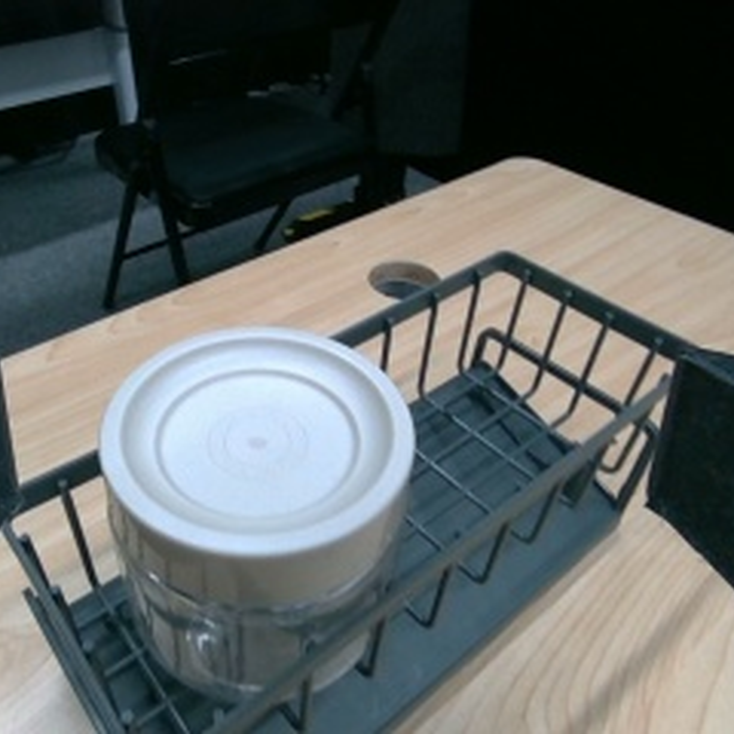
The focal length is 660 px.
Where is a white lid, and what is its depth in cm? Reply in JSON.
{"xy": [258, 426], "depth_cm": 17.4}
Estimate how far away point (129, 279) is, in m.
1.558
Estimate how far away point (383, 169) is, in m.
1.451
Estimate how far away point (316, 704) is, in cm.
22.3
